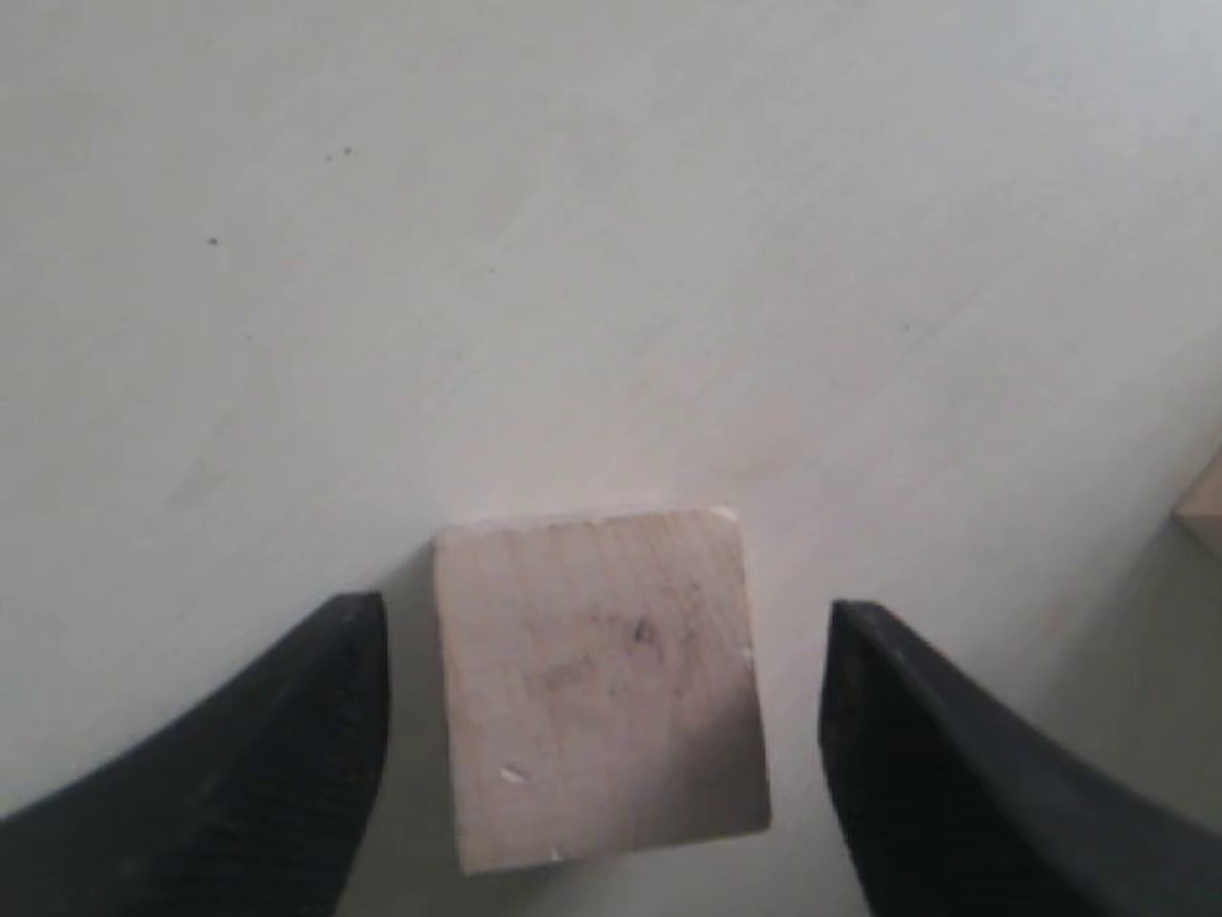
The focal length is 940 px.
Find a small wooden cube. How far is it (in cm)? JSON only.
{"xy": [604, 702], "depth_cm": 11.4}
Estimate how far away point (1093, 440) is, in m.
0.167
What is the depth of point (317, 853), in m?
0.095
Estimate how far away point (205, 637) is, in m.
0.147
